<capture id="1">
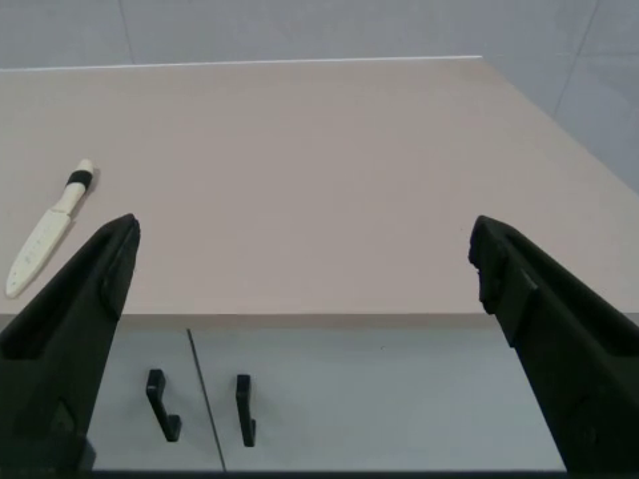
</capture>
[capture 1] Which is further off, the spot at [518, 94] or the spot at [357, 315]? the spot at [518, 94]
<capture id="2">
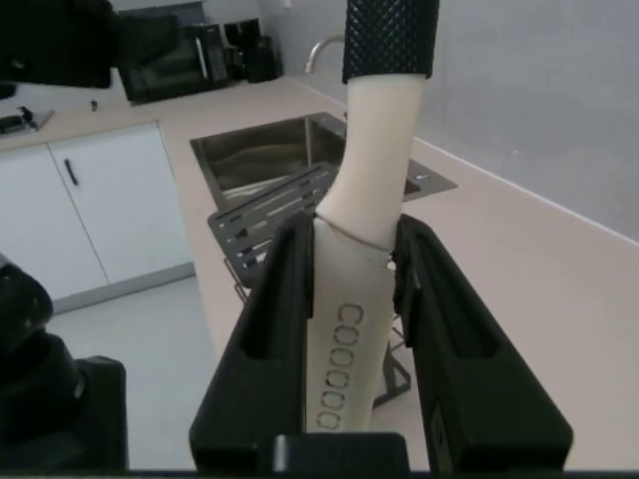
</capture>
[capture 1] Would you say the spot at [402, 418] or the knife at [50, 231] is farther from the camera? the spot at [402, 418]
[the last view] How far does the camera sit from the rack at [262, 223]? approximately 34.7 cm
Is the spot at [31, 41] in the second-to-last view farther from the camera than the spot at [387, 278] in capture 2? yep
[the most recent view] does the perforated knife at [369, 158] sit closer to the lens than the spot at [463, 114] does yep
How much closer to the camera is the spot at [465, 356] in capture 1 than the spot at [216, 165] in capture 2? 75.3 cm
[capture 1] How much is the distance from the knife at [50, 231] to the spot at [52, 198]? approximately 7.3 cm
